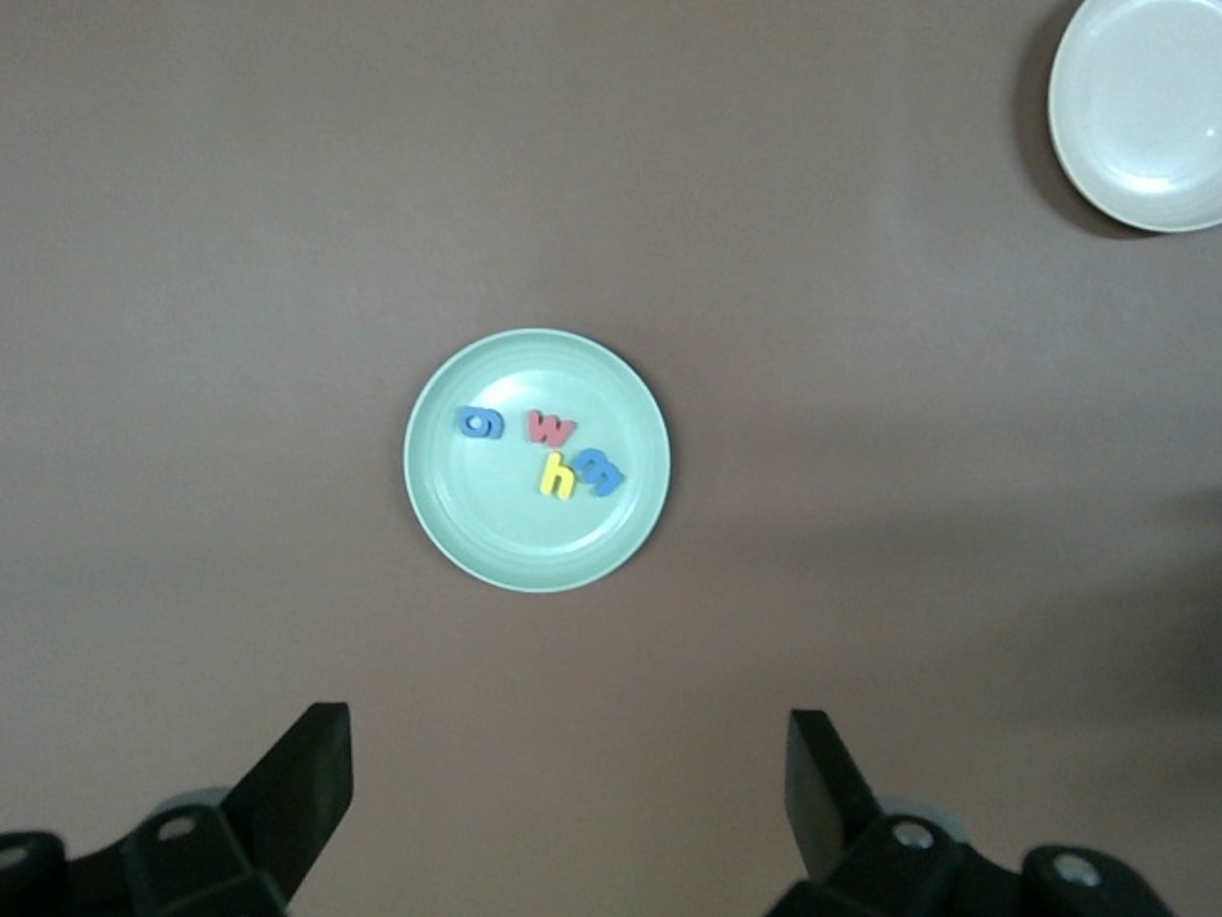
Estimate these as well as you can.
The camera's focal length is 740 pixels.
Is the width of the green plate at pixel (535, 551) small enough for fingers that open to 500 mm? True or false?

true

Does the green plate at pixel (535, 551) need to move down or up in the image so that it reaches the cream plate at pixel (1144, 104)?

up

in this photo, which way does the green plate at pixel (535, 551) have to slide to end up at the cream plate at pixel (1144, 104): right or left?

right

